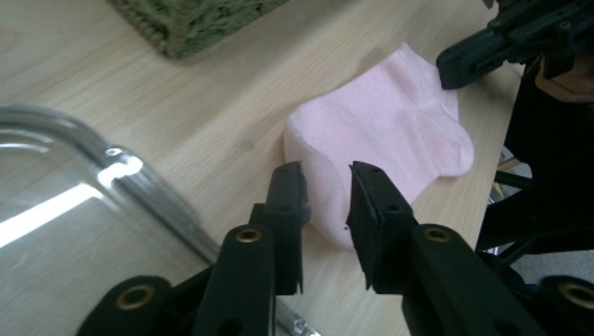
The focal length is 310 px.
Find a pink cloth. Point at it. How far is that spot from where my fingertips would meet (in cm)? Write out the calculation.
Where the fingertips would meet: pixel (323, 188), depth ~ 11.4 cm
Pink cloth: pixel (383, 122), depth ~ 18.6 cm
Forward = object depth - fingertip depth = 18.6 - 11.4 = 7.2 cm
Right of the fingertips ~ 4.3 cm
Down from the fingertips ~ -3.5 cm
Distance = sqrt(forward**2 + right**2 + down**2) = sqrt(7.2**2 + 4.3**2 + (-3.5)**2) = 9.1 cm
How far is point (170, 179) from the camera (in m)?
0.120
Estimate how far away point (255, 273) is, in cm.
5.8
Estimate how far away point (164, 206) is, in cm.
11.5
